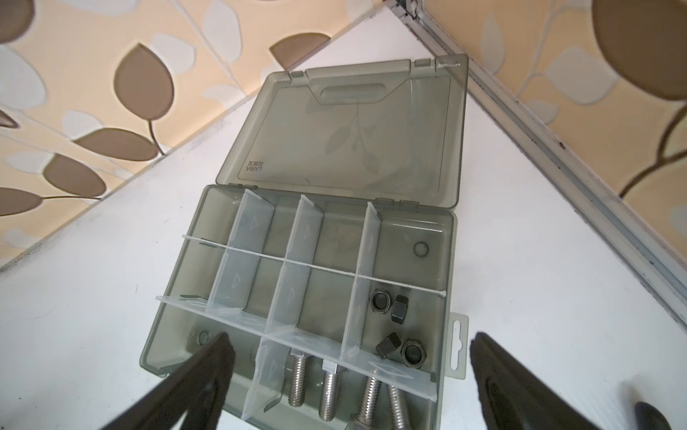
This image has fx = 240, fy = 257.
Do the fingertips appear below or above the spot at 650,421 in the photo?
Above.
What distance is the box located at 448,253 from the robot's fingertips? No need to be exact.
14 cm.
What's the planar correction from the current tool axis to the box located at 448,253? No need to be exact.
8 cm right, 3 cm down.
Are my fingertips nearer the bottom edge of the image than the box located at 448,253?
Yes.
